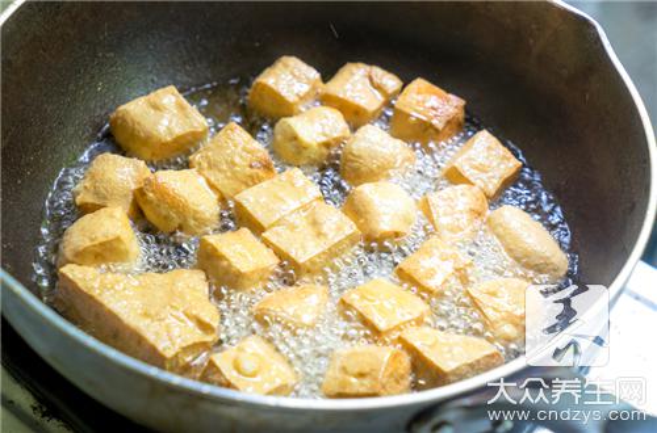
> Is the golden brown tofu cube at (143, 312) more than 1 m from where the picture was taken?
no
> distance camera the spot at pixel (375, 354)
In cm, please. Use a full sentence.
From the viewpoint of this photo, the spot at pixel (375, 354) is 41.1 cm away.
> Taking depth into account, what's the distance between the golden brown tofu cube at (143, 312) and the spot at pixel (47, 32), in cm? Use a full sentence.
Measured point to point, the golden brown tofu cube at (143, 312) and the spot at pixel (47, 32) are 13.6 cm apart.
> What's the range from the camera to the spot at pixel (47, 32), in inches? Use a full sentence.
The distance from the camera to the spot at pixel (47, 32) is 18.9 in.
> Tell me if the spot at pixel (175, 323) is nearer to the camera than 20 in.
yes
